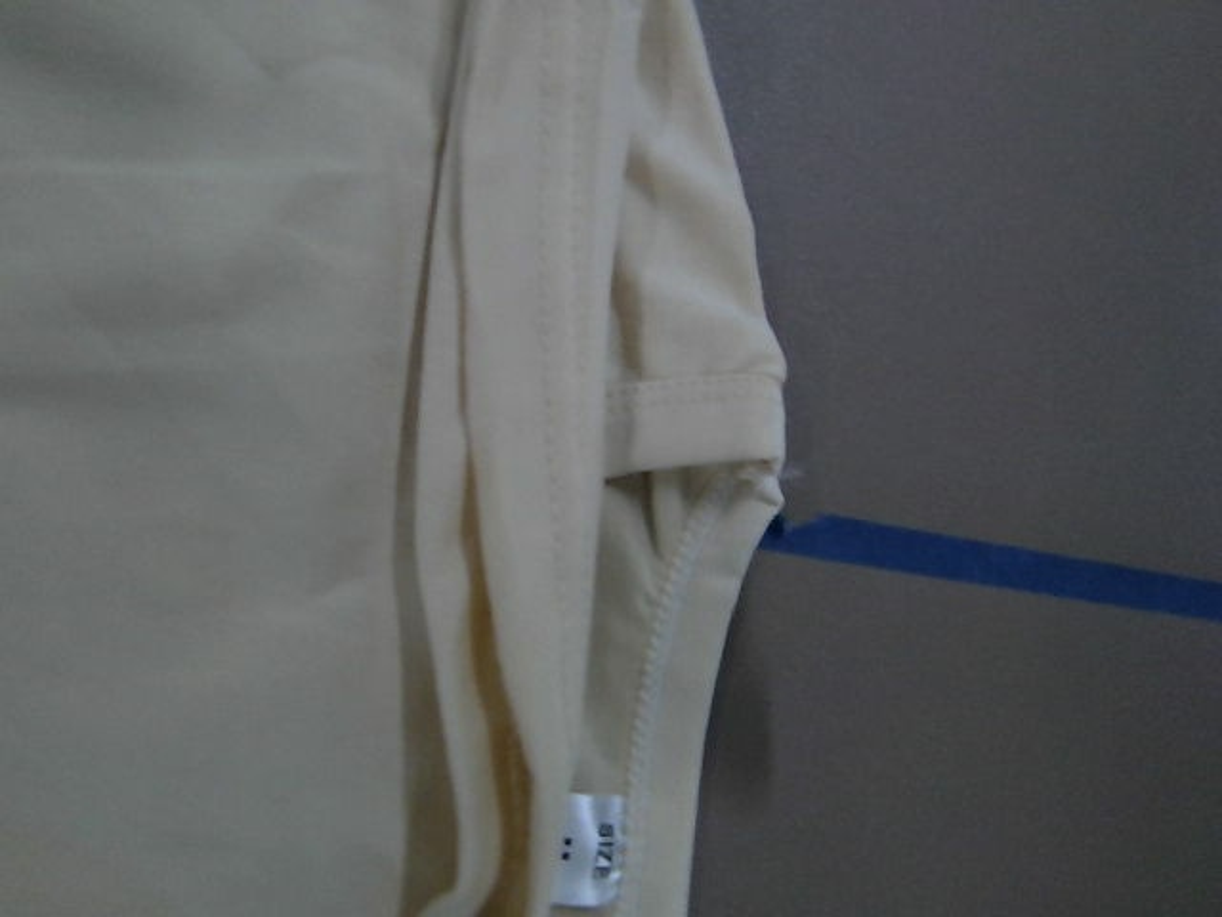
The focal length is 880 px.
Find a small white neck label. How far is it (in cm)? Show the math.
Position in the image: (592, 841)
Edges: (561, 848), (621, 853)
Apparent size = sqrt((621 - 561)**2 + (853 - 848)**2) = 60 px
True size ~ 1.1 cm
Depth = focal length * true size / apparent size = 880 * 1.1 / 60 = 16.1 cm
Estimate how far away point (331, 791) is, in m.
0.148
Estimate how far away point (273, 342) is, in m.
0.152
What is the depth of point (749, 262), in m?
0.182
